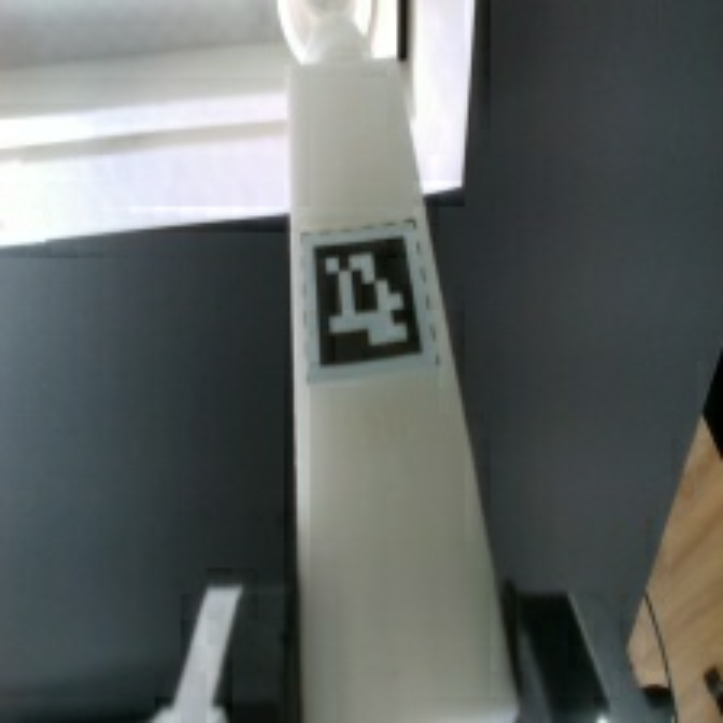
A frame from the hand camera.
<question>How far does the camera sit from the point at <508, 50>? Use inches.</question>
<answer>Approximately 8.8in</answer>
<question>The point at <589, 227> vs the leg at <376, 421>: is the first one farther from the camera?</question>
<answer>Yes</answer>
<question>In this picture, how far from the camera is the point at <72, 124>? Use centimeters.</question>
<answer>Approximately 19.0cm</answer>
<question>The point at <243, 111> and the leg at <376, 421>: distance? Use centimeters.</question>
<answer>Approximately 13.0cm</answer>
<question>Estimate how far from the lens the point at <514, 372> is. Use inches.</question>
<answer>Approximately 11.7in</answer>
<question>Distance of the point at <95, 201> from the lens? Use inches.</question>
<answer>Approximately 8.0in</answer>
